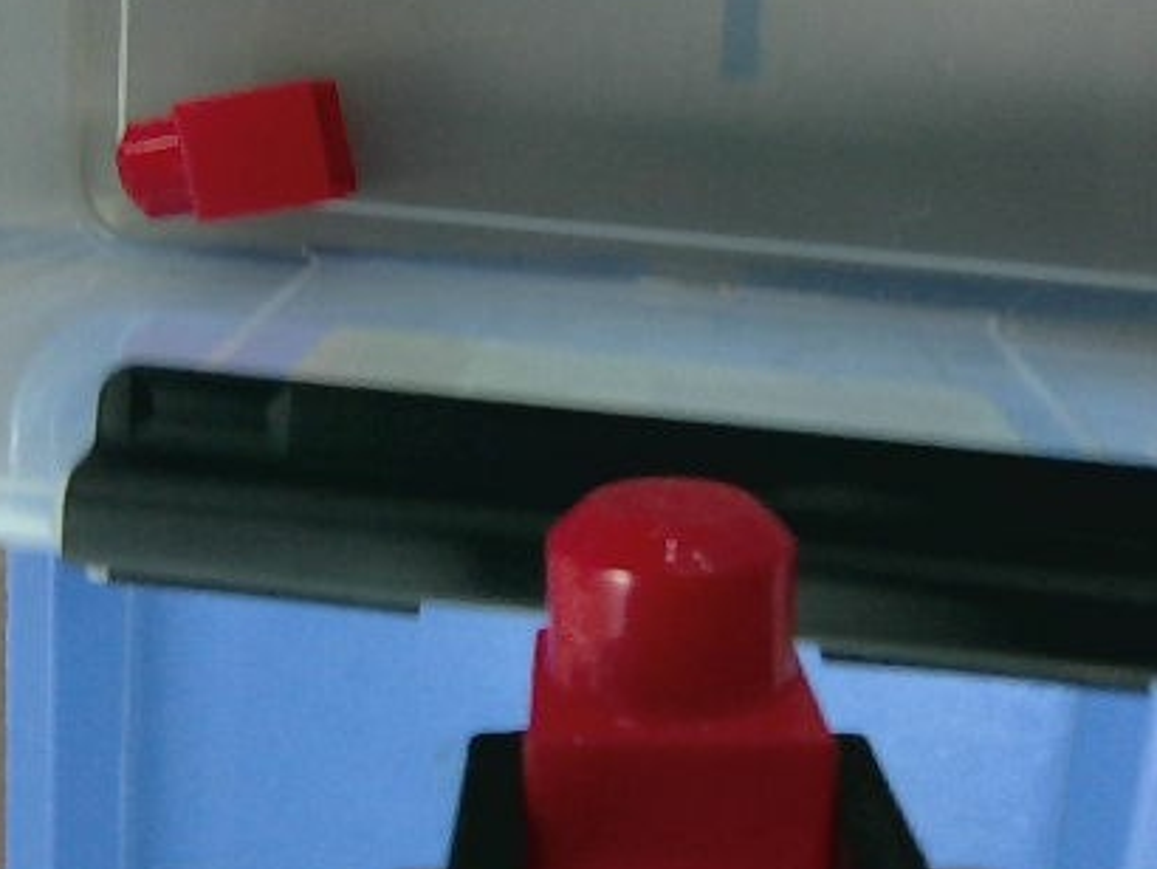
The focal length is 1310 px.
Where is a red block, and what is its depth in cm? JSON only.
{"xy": [249, 153], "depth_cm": 33.5}
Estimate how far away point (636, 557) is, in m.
0.147
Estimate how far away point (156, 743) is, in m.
0.404
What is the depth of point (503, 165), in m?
0.366
